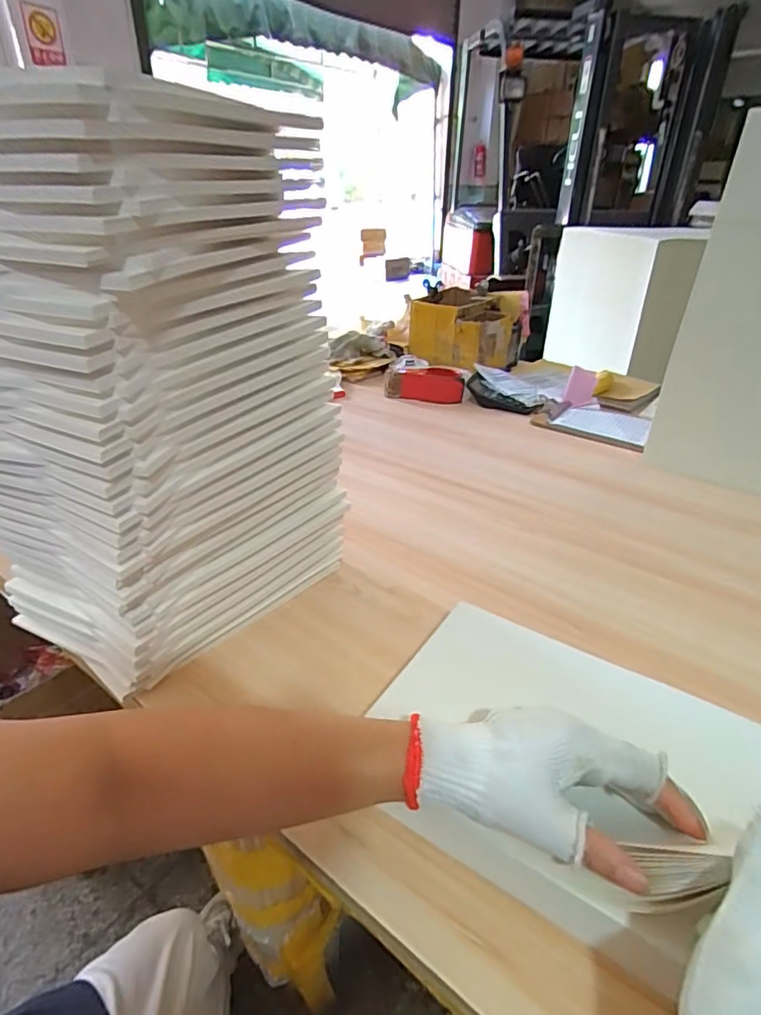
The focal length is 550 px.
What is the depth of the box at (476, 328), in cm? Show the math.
Edge pixels: (408, 328), (528, 328)
True size ≈ 28.8 cm
Apparent size = 528 - 408 = 120 px
Distance = focal length · true size / apparent size = 550 · 28.8 / 120 = 132.0 cm
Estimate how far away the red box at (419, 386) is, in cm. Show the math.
Edge pixels: (386, 378), (464, 390)
True size ≈ 16.7 cm
Apparent size = √((464 - 386)² + (390 - 378)²) = 79 px
Distance = focal length · true size / apparent size = 550 · 16.7 / 79 = 116.3 cm
